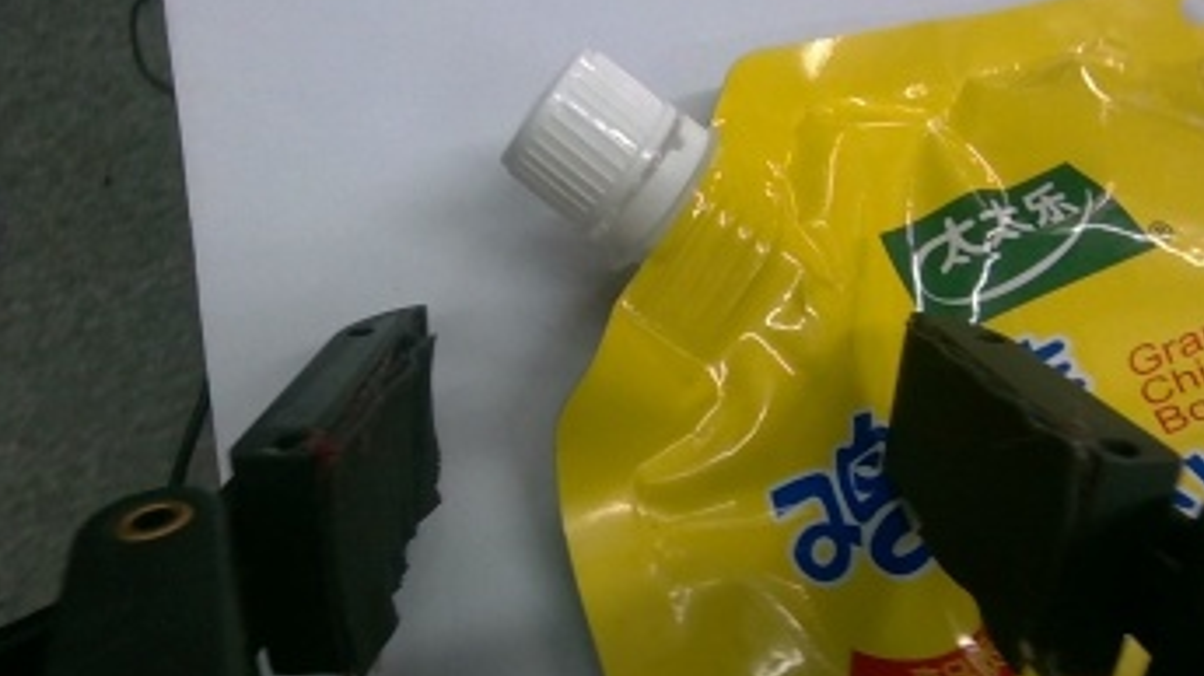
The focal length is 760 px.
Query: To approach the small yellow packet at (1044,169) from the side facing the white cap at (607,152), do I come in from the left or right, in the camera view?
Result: left
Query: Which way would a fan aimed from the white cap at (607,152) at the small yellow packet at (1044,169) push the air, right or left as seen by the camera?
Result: right
